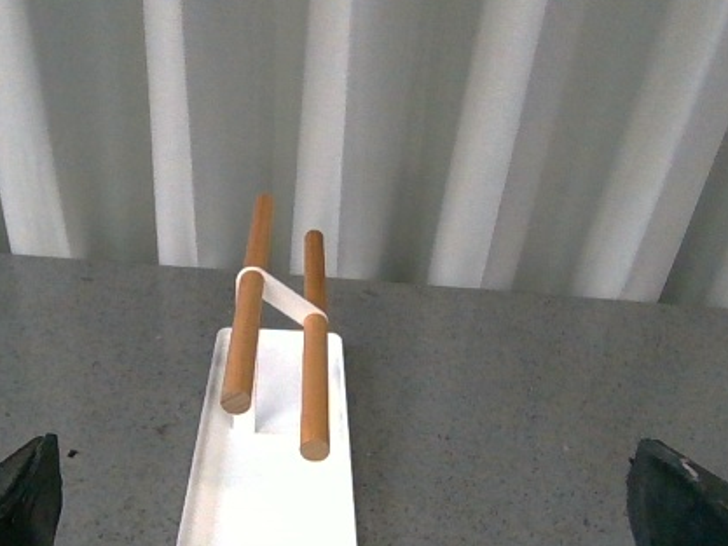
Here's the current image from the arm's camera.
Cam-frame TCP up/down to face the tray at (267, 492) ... down
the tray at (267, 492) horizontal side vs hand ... left
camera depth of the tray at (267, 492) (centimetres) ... 45.5
